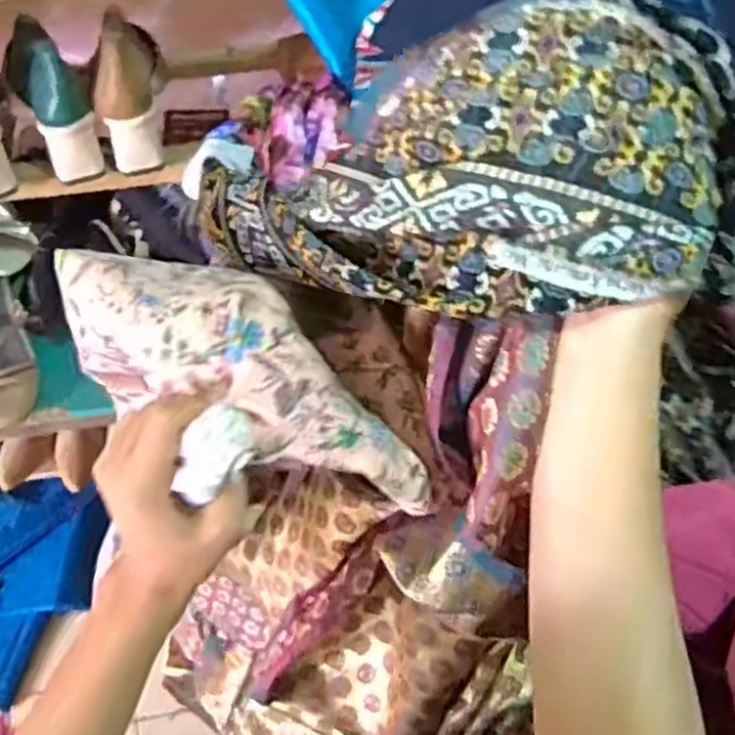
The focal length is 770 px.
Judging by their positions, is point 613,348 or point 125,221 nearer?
point 613,348

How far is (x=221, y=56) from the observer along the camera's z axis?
0.87 metres

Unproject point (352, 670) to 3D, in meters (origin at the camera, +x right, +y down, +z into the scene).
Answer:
(-0.014, 0.223, 0.577)

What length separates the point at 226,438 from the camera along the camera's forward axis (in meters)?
0.34

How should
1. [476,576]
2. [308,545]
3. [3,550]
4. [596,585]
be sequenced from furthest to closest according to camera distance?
[3,550], [308,545], [476,576], [596,585]

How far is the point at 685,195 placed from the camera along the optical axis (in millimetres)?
346

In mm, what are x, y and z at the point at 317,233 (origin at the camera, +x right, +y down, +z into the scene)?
(-28, -72, 412)

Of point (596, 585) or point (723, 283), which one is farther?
point (723, 283)

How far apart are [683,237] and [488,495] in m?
0.14

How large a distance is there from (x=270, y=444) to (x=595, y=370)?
0.485ft

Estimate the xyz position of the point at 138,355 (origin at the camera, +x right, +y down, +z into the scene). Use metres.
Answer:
(-0.121, -0.006, 0.395)

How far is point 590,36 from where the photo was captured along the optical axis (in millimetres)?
350

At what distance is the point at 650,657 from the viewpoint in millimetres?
339

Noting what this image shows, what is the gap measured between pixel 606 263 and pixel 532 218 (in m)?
0.04

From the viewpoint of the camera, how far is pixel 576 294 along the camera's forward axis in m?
0.34

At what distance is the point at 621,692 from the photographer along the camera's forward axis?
341mm

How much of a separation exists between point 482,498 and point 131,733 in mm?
1063

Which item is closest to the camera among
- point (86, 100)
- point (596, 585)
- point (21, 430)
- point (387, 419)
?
point (596, 585)

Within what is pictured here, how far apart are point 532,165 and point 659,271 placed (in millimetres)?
69

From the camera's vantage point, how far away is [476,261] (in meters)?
0.35

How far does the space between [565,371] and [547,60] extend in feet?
0.45

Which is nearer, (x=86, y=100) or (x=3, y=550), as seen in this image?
(x=86, y=100)

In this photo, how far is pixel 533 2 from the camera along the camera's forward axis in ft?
1.16
